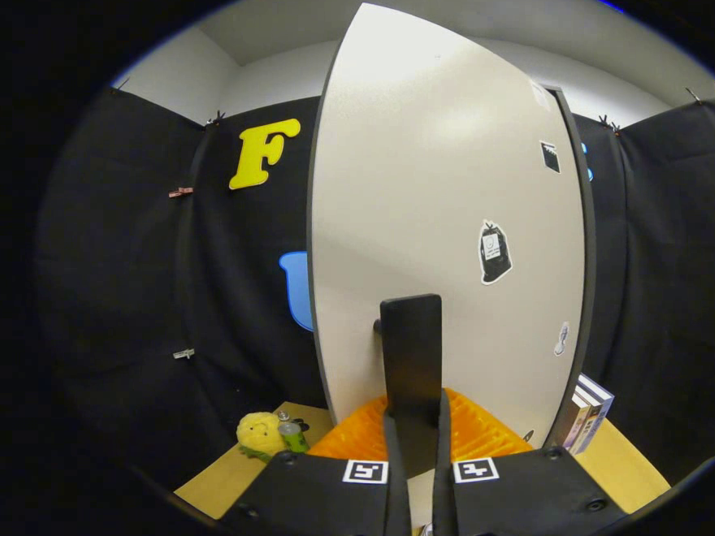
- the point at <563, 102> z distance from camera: 25.0 centimeters.
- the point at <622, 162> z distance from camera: 63.4 centimeters.
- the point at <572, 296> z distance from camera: 25.4 centimeters.
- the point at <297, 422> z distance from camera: 72.4 centimeters.
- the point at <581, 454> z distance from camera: 31.9 centimeters.
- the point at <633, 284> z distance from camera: 63.7 centimeters.
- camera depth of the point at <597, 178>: 68.9 centimeters.
